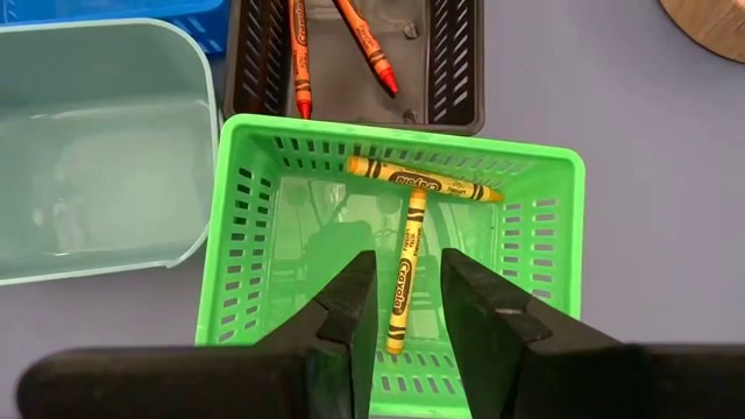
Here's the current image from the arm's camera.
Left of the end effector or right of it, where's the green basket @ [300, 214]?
left

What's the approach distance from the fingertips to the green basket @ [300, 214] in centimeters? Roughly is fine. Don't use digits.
ten centimetres

